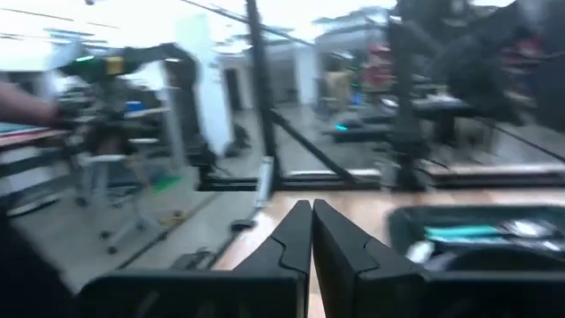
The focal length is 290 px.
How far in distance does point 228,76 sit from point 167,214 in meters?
2.66

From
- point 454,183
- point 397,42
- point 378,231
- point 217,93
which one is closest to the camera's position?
point 378,231

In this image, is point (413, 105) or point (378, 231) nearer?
point (378, 231)

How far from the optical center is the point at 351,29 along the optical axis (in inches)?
162.06

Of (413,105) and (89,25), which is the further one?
(89,25)

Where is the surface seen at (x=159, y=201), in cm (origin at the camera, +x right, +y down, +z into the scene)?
(-139.9, 48.2, 328.8)

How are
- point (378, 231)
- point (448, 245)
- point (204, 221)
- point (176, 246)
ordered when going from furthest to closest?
point (204, 221) → point (176, 246) → point (378, 231) → point (448, 245)

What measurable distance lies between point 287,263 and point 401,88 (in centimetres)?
69.9

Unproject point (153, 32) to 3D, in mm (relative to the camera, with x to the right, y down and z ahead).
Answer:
(-1521, -1484, 3405)

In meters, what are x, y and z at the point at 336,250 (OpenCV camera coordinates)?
(0.013, 0.023, 0.072)

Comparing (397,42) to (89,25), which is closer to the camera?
(397,42)

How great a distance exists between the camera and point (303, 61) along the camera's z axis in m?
4.37

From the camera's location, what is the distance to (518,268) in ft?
1.12

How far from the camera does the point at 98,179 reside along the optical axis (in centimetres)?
248.0

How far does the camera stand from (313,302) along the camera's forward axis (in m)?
0.42

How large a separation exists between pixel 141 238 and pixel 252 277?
9.356 feet

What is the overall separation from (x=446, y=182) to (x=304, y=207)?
750 millimetres

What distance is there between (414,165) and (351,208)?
8.27 inches

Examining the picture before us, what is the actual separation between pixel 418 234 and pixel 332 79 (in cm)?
375.4

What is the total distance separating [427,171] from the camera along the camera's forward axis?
30.43 inches

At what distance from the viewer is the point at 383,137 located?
126.4 centimetres

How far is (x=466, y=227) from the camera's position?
0.53 meters

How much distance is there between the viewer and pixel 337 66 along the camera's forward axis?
4.29 meters
